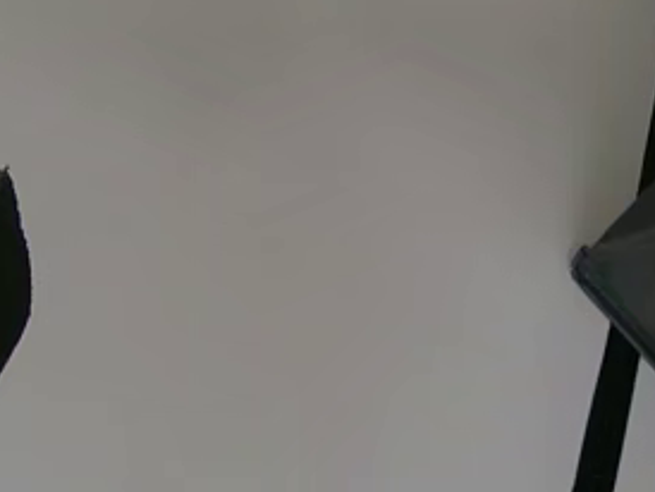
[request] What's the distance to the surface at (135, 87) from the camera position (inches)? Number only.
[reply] 17.6
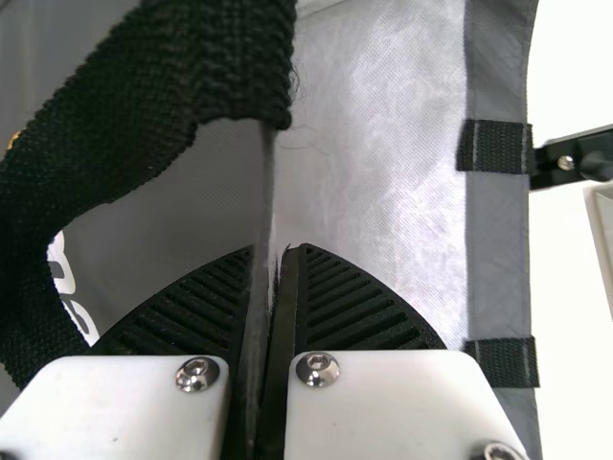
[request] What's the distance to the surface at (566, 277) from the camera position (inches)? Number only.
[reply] 19.9
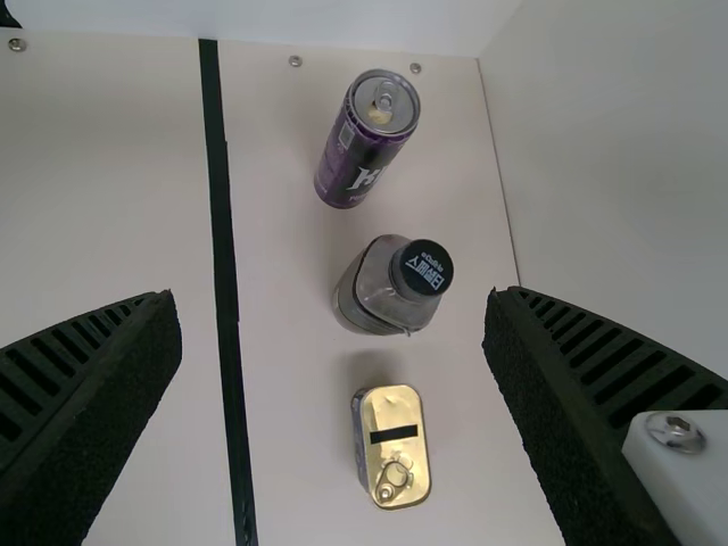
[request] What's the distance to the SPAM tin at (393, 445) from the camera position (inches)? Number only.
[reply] 14.9
